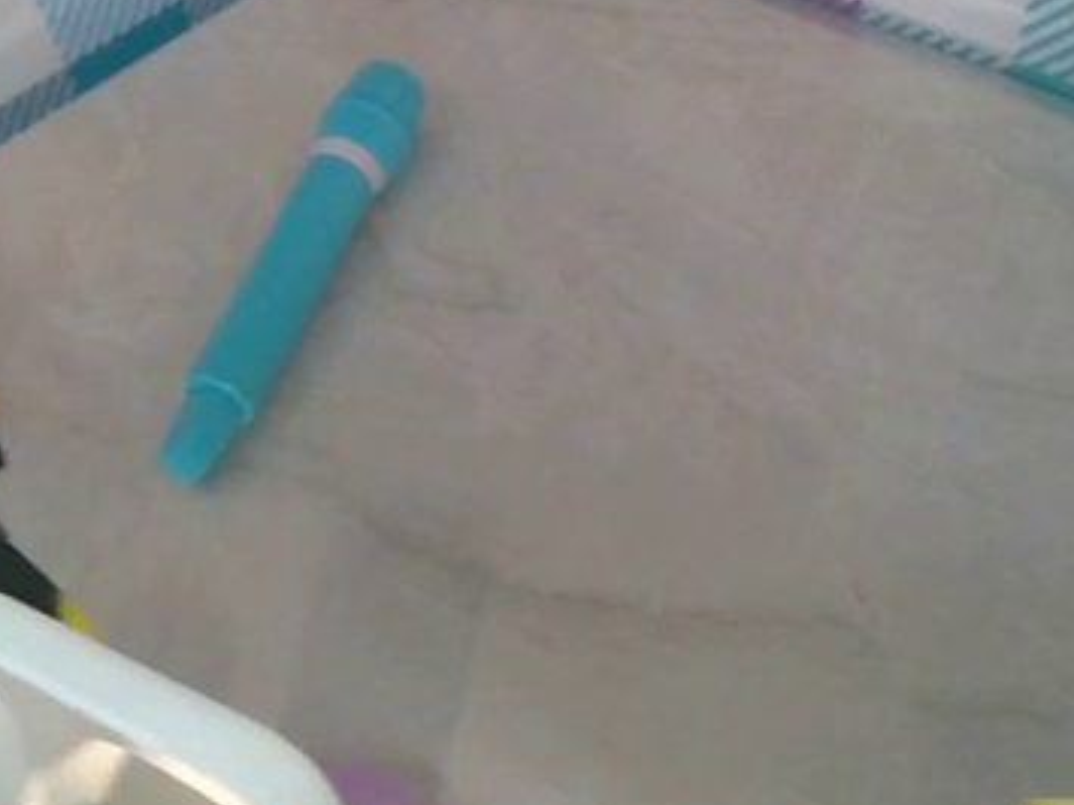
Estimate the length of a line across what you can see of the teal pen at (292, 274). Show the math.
Actual span ≈ 3.4 cm
Edges: (255, 255), (325, 291)
Span in the image = √((325 − 255)² + (291 − 255)²) = 79 px
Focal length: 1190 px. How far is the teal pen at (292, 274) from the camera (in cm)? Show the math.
Distance from the camera = focal length × actual span / span in the image = 1190 × 3.4 / 79 = 51.2 cm
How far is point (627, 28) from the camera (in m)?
0.631
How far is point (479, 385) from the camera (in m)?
0.489
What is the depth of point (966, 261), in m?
0.482
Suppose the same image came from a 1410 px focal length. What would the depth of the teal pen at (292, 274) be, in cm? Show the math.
Distance from the camera = focal length × actual span / span in the image = 1410 × 3.4 / 79 = 60.7 cm
